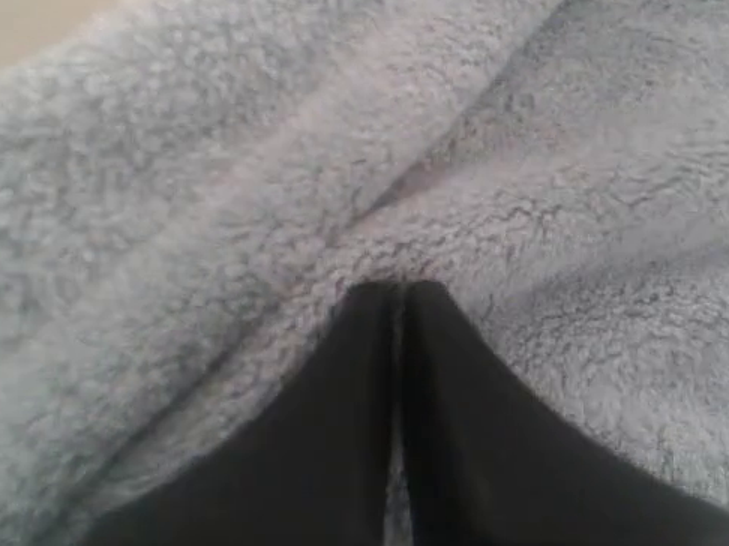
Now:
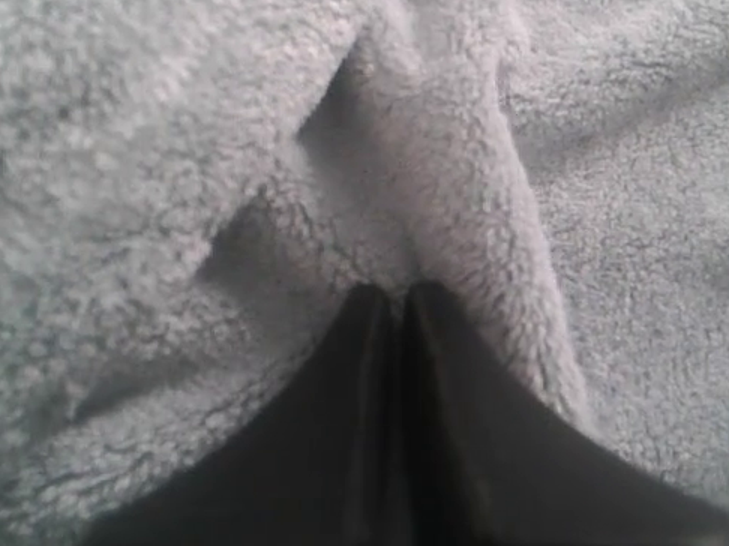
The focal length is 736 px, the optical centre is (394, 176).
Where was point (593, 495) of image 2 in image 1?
on the gripper
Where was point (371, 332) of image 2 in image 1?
on the gripper
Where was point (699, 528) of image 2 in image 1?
on the gripper
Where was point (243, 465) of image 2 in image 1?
on the gripper
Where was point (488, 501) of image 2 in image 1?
on the gripper
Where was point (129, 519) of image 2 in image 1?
on the gripper
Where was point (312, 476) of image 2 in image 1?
on the gripper
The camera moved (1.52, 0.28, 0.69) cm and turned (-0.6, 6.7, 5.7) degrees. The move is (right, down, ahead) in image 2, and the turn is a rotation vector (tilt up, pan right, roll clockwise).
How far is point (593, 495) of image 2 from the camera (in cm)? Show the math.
Same point in image 1: it moves with the camera, so can't triangulate
Depth ≈ 6.0 cm
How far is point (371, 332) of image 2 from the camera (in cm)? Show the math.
Same point in image 1: it moves with the camera, so can't triangulate
Depth ≈ 9.7 cm
